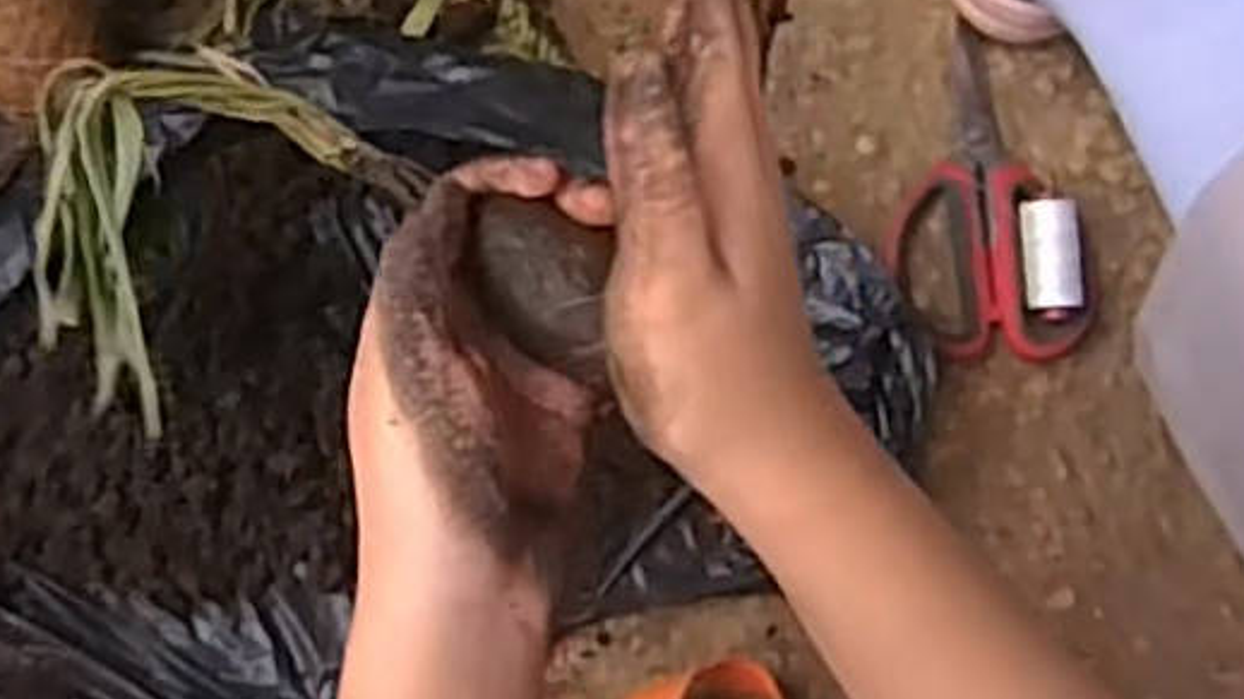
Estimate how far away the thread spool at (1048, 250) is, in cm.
71.8
